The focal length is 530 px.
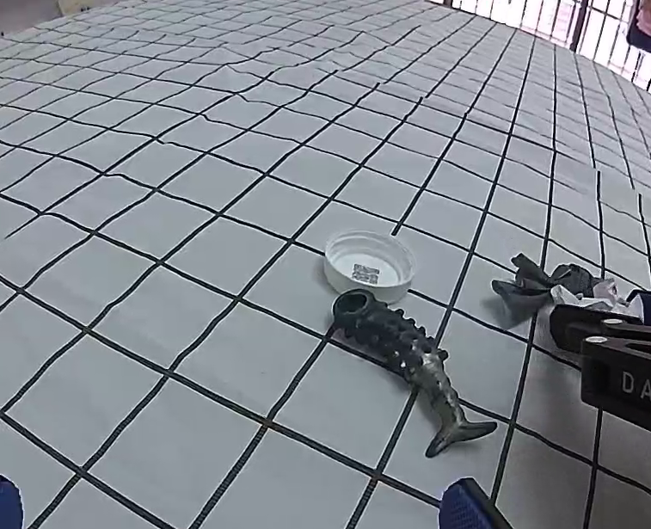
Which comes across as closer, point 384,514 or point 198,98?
point 384,514

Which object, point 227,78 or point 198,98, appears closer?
point 198,98

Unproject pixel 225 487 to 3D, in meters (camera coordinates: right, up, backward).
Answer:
(-0.029, -0.066, -0.145)

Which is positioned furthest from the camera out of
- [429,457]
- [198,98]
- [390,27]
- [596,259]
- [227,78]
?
[390,27]

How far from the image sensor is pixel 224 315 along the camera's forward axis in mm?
202

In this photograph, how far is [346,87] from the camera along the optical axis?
429mm

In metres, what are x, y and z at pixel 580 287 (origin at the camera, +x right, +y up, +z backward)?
(0.125, -0.008, -0.236)

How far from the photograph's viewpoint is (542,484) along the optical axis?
6.43 inches

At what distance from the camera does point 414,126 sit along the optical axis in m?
0.38

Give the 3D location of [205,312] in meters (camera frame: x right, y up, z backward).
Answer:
(-0.046, -0.019, -0.201)

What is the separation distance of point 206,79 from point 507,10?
3.80 m

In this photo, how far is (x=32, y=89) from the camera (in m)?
0.37

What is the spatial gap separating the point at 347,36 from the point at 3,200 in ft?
1.49

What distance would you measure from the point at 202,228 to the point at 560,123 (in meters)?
0.40

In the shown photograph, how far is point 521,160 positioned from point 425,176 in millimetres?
104

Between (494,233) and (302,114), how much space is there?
163 millimetres

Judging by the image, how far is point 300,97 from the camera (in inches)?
15.51

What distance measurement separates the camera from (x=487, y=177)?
337 mm

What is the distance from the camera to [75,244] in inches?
8.70

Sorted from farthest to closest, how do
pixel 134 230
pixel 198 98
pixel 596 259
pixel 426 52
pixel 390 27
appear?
pixel 390 27
pixel 426 52
pixel 198 98
pixel 596 259
pixel 134 230

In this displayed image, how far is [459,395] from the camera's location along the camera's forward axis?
0.19 metres

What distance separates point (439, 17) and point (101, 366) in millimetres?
828

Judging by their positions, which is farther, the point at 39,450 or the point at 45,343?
the point at 45,343
